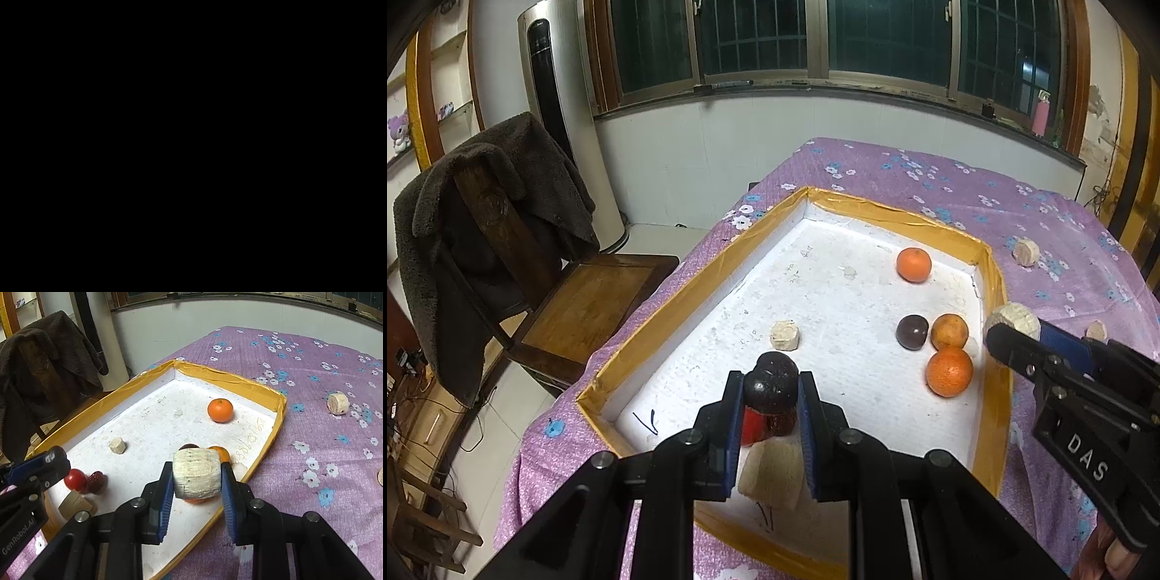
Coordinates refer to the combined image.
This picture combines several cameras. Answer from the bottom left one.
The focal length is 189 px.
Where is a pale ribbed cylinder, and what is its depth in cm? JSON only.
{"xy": [198, 475], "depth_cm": 9.9}
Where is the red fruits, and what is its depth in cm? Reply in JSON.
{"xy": [85, 480], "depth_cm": 18.2}
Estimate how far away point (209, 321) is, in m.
1.259
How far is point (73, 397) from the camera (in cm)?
83.9
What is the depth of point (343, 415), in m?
0.238
